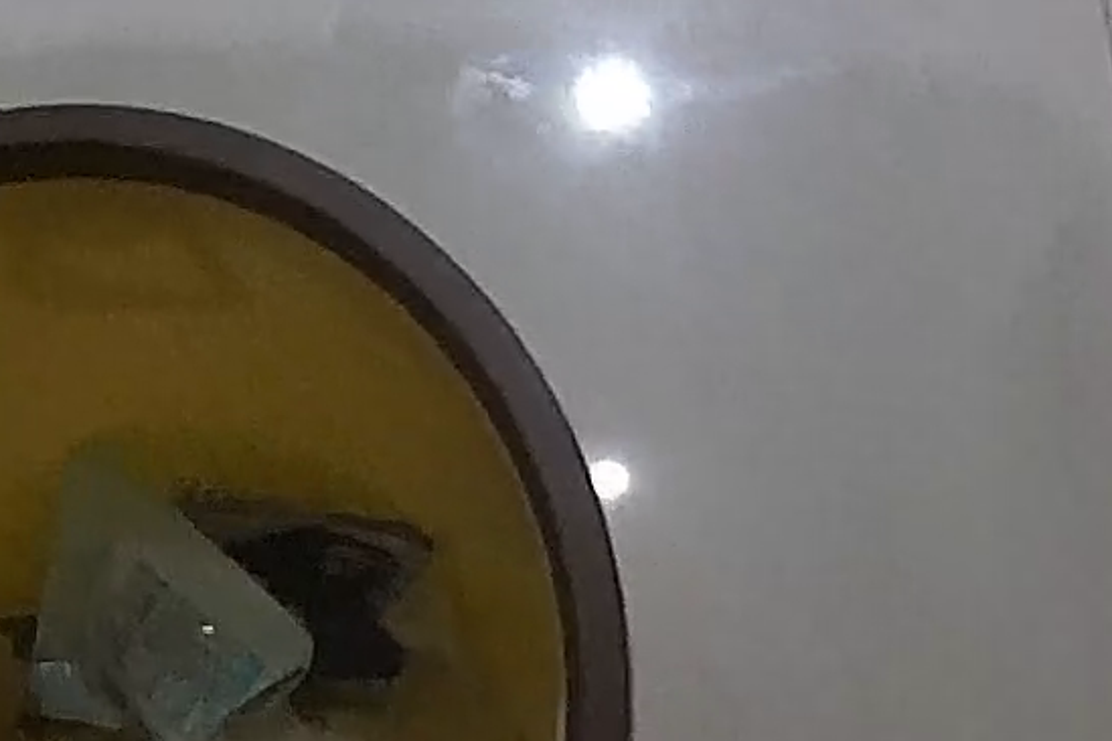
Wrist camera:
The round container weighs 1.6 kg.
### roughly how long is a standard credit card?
About 8.6 cm

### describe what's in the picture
A round container with a yellowish-brown inside sits on a shiny pale floor, holding a pale translucent piece and something dark.

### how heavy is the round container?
1.6 kg

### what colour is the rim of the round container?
The rim is dark brown.

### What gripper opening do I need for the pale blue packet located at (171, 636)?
82 millimetres

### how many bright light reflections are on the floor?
There are two bright reflections on the floor.

